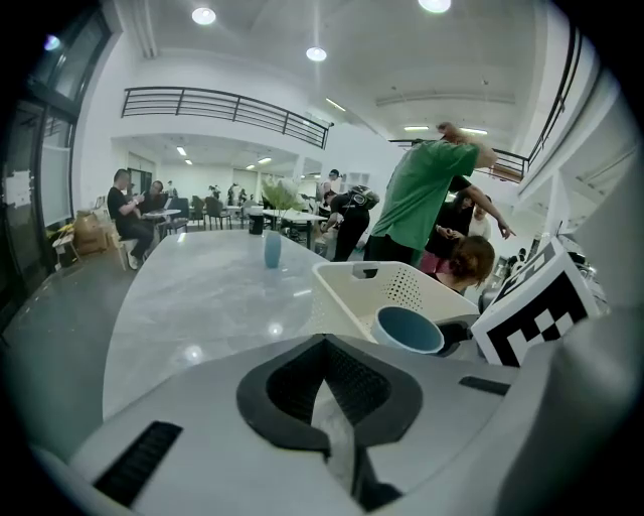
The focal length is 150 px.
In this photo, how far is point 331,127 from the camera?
3.825 m

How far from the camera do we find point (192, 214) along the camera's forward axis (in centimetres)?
277.1

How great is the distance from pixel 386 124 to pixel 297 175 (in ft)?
12.405

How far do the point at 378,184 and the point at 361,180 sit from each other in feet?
1.557

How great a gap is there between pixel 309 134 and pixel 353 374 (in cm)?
550.0

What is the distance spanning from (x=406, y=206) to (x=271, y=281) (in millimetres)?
727

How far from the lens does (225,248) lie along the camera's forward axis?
1.898 feet

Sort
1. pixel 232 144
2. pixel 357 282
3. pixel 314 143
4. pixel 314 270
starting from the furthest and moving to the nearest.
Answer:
1. pixel 314 143
2. pixel 232 144
3. pixel 357 282
4. pixel 314 270

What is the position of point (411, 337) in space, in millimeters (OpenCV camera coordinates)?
(117, 101, 172)

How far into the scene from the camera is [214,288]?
1.113 feet

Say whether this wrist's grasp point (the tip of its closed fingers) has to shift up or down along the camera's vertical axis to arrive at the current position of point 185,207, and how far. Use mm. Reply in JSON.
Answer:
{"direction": "up", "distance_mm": 890}

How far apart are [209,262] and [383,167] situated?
12.504 ft

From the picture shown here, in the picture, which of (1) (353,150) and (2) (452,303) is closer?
(2) (452,303)

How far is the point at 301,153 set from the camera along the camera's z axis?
396.4 centimetres

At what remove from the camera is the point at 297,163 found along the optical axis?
4.052m

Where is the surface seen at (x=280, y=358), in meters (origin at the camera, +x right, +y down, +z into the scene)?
(-0.021, 0.049, 0.068)

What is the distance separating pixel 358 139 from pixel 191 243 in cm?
442.6

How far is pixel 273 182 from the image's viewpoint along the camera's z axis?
0.431m

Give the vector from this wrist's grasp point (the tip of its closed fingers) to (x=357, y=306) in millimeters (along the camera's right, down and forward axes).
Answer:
(70, 47, 209)

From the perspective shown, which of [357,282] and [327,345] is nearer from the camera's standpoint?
[327,345]

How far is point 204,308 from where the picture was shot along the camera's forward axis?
0.891 feet

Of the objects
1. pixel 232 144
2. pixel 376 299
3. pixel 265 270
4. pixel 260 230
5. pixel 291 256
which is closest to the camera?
pixel 376 299

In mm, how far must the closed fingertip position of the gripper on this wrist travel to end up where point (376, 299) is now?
263

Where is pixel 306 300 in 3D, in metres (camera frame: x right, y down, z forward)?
(-0.039, 0.102, 0.377)

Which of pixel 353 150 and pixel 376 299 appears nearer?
pixel 376 299

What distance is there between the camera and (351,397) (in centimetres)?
7.0

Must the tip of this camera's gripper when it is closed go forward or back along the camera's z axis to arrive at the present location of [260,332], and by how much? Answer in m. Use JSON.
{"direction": "forward", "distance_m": 0.151}
